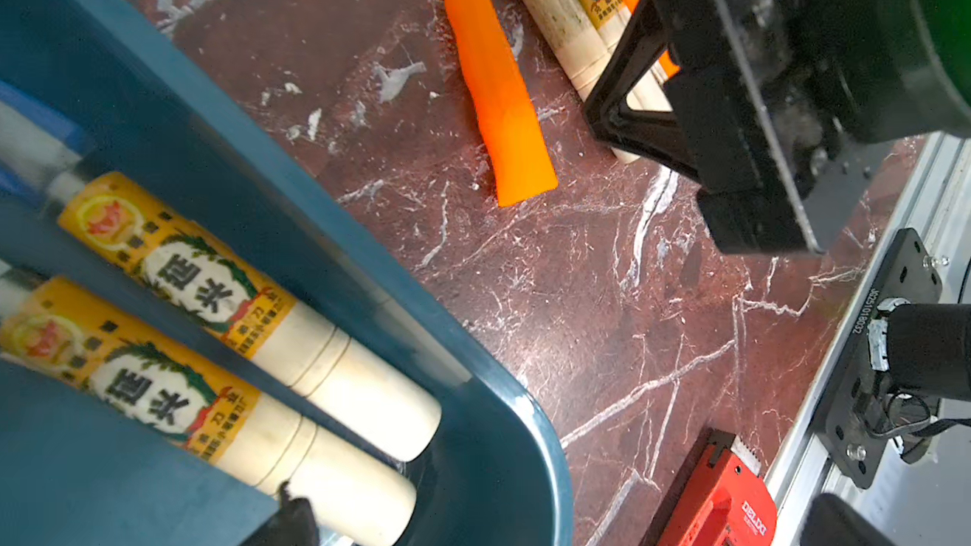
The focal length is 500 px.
- What's the z-distance of the orange handle at (526, 176) from the camera, in metres?
- 0.230 m.
- How far do I shift left or right to line up with the dark teal tray at (39, 524), in metres?
- Left by 0.149 m.
- How much do I need to move up or down, in my own frame, to center the gripper on the dark teal tray at (39, 524), in metres?
- Down by 0.045 m.
- What's the planar correction from the current tool axis to the orange handle at (526, 176), in metres?
- Left by 0.015 m; up by 0.007 m.
- How far does the arm still need to advance before the fingertips are even with the dark teal tray at (39, 524), in metres?
- 0.029 m.
